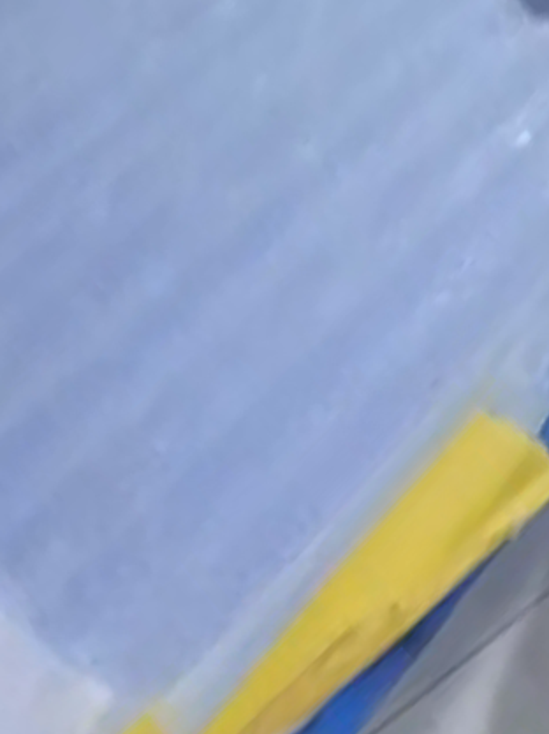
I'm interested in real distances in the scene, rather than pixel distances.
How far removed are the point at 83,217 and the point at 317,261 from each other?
3.9 centimetres

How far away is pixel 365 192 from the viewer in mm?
197

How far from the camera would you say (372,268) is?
190mm

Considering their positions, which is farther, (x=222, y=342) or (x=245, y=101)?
(x=245, y=101)

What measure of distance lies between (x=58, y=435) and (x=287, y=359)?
3.7 centimetres

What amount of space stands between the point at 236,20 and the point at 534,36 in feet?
0.179

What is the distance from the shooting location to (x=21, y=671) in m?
0.151

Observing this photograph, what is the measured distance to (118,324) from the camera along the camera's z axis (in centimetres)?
17.9

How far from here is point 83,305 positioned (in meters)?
0.180

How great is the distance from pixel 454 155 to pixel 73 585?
0.098m

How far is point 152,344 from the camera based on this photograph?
17.9 centimetres

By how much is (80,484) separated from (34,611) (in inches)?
0.79

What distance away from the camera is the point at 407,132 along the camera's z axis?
203 millimetres

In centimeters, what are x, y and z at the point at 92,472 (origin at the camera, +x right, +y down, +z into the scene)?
(-2.7, 1.5, 16.9)

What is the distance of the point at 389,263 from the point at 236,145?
3.3 cm

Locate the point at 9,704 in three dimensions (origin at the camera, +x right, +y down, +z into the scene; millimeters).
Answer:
(-34, 43, 147)

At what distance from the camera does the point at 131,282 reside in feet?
0.598

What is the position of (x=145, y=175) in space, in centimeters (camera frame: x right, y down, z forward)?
(-2.1, -3.2, 19.2)

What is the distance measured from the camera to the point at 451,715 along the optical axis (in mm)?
160
